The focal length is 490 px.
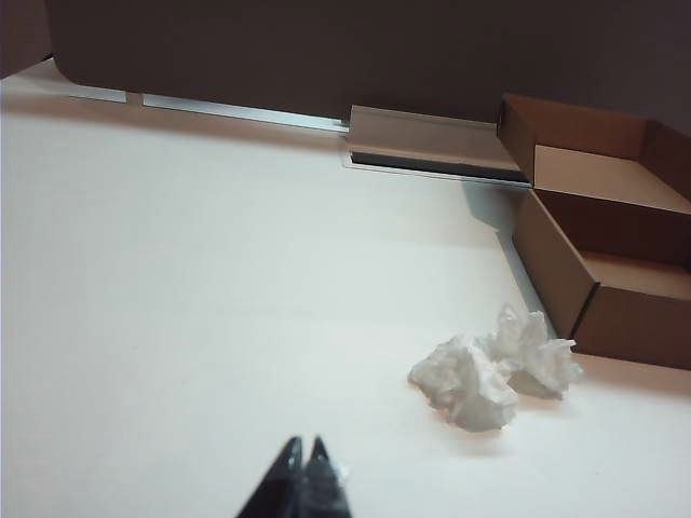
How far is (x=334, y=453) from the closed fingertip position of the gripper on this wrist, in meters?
0.189

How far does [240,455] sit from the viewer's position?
0.261 metres

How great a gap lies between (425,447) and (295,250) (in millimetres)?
223

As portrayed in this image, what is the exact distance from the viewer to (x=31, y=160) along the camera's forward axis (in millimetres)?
527

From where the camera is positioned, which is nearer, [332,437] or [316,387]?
[332,437]

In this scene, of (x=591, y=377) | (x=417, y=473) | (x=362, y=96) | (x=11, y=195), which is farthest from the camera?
(x=362, y=96)

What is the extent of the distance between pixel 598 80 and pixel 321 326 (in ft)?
2.090

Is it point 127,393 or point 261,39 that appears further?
point 261,39

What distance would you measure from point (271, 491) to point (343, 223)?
43.8 centimetres

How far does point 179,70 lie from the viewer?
0.700 m

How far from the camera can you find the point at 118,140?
0.609 meters

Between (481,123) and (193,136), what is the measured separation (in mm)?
422

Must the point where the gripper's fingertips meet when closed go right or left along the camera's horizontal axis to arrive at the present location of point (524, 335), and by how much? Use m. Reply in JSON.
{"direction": "right", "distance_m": 0.121}

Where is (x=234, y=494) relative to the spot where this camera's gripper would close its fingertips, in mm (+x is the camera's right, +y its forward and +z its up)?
(-50, 148, -78)

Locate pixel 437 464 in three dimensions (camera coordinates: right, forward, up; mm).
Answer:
(46, 275, -114)

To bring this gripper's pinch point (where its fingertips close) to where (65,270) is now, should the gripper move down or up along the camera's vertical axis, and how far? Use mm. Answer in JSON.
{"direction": "up", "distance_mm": 30}

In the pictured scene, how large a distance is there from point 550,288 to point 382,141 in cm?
40.5

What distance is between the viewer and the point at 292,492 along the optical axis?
0.083 meters

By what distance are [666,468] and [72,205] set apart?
510 millimetres

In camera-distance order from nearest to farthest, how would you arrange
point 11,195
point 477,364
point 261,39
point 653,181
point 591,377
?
point 477,364 → point 591,377 → point 11,195 → point 653,181 → point 261,39

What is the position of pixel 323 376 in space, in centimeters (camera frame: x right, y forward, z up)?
(-2.0, 32.0, -7.6)

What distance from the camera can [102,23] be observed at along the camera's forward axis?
65.8 cm

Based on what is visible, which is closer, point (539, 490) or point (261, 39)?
point (539, 490)

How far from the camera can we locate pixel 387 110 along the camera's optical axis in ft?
2.407

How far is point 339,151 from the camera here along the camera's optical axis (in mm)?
703

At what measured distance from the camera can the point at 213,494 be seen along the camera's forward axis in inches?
9.48

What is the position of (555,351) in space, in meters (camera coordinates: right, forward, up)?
(0.135, 0.330, -0.061)
